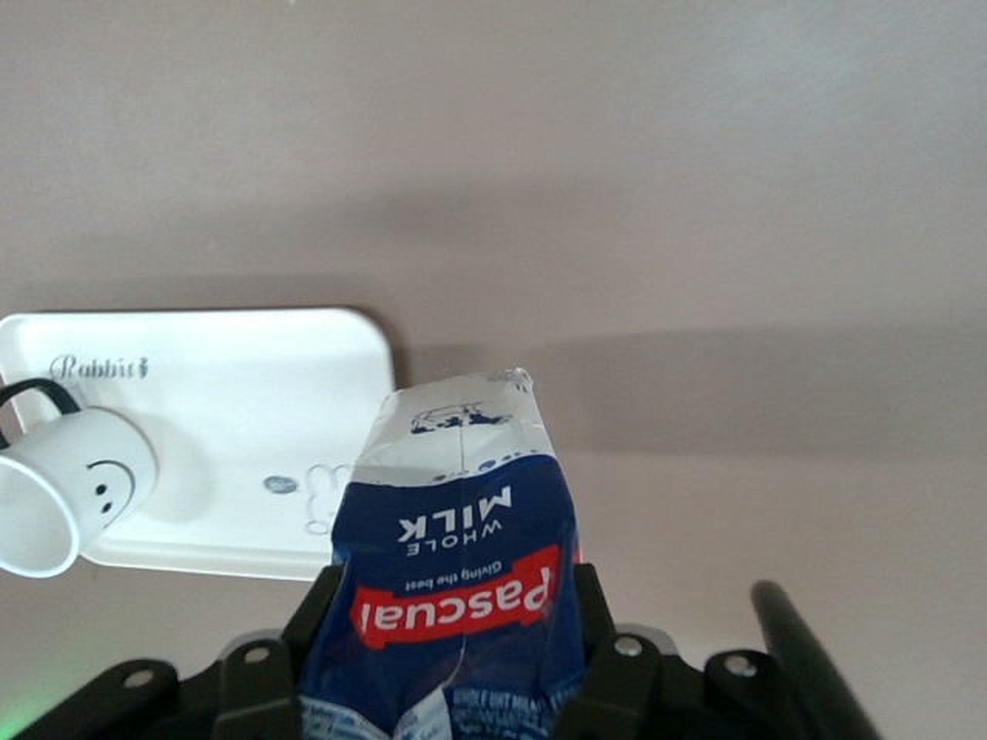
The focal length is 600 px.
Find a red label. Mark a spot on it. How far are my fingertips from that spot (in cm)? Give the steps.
Where the fingertips would meet: pixel (457, 589), depth ≈ 16.4 cm
Red label: pixel (386, 617), depth ≈ 12.9 cm
Ahead = object depth - fingertip depth = 12.9 - 16.4 = -3.5 cm
Right of the fingertips ≈ -1.3 cm
Down from the fingertips ≈ -0.6 cm
Total distance = √(ahead² + right² + down²) = √((-3.5)² + (-1.3)² + (-0.6)²) = 3.8 cm
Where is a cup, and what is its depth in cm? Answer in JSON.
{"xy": [80, 470], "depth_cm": 39.5}
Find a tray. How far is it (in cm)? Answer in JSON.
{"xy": [255, 404], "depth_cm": 42.7}
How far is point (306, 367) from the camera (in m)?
0.408
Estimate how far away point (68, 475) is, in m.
0.386
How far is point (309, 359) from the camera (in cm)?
40.6
